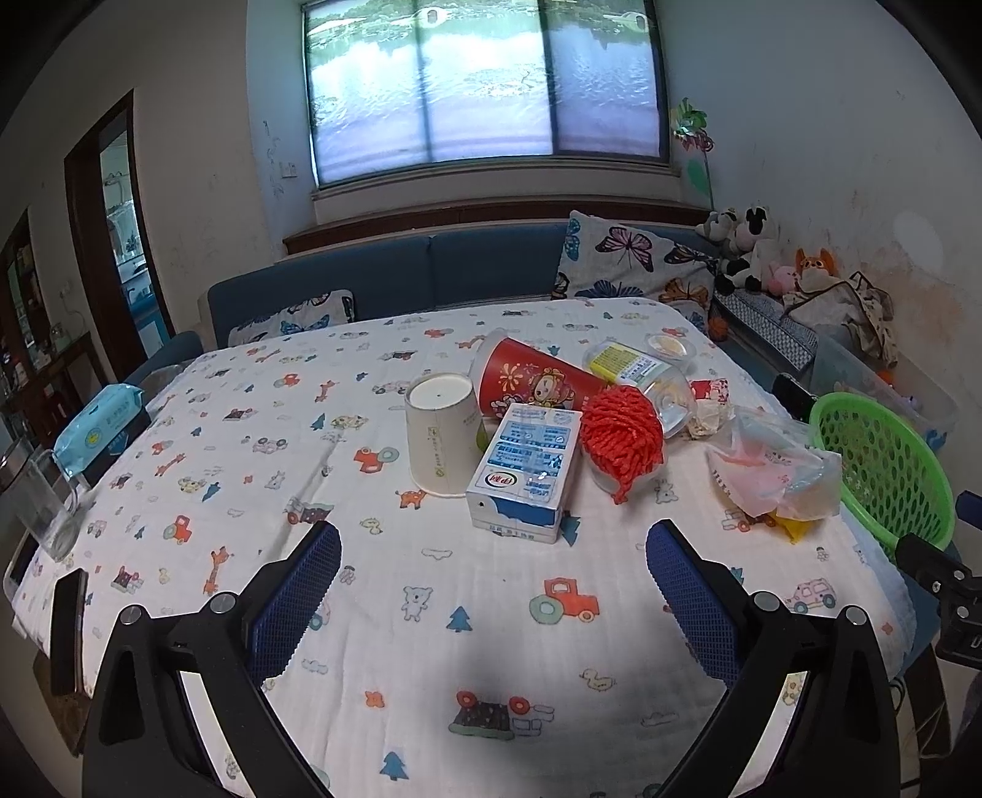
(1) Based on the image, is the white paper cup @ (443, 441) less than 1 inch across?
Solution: No.
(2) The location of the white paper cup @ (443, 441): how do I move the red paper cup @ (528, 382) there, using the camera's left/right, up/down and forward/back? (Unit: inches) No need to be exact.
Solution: left: 3, down: 2, back: 2
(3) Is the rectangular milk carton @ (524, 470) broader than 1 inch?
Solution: Yes.
